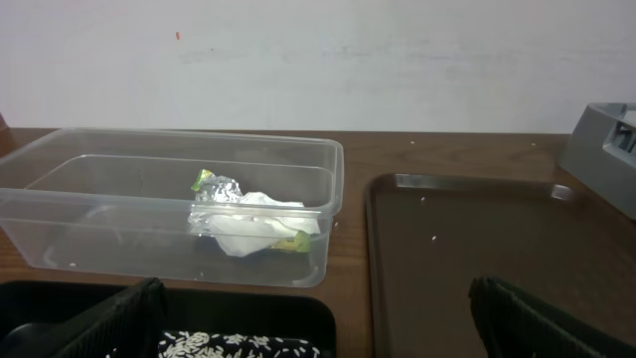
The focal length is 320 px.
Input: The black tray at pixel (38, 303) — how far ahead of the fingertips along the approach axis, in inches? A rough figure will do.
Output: 5 in.
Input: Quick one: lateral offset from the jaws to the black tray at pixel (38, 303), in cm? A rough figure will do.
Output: Left 23 cm.
